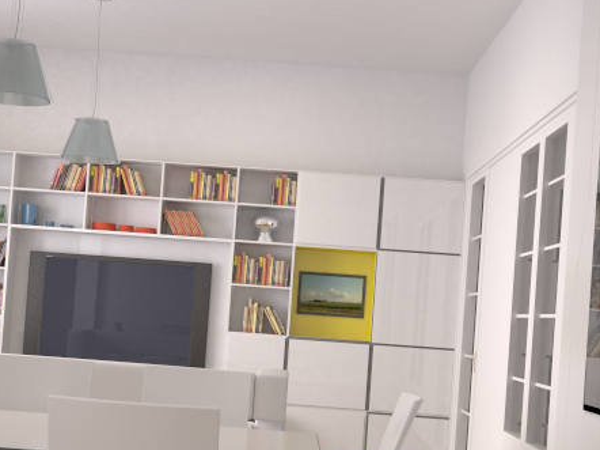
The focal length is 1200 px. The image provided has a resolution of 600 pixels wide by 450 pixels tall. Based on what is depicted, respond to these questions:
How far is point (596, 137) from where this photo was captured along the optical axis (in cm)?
539

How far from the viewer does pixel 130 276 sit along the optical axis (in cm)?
1083

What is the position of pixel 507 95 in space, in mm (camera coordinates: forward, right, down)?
(8919, 1510, -938)

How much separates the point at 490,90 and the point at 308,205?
6.36 feet

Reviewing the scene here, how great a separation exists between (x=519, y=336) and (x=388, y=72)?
3.90m

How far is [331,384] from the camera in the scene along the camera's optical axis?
10.5 metres

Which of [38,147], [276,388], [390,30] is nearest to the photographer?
[276,388]

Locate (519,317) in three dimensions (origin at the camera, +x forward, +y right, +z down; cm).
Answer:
(796, 144, 61)

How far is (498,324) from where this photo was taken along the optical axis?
27.9ft

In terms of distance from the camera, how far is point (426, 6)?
8.86m

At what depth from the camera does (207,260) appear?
10923 mm

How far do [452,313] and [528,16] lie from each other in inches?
125

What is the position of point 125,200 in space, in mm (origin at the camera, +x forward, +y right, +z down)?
(10960, -1594, -221)

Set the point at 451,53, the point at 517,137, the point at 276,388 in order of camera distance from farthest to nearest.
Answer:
the point at 451,53
the point at 517,137
the point at 276,388

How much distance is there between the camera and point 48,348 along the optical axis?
10775 millimetres

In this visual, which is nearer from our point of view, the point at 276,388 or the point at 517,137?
the point at 276,388

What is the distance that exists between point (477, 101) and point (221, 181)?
2.33m

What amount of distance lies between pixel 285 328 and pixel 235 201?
1.24 metres

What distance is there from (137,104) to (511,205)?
414 centimetres

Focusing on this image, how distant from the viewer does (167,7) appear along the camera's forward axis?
9.37 meters

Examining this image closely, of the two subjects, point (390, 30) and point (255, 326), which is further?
point (255, 326)

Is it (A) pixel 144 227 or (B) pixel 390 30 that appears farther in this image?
(A) pixel 144 227

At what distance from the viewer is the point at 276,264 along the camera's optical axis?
1068 centimetres
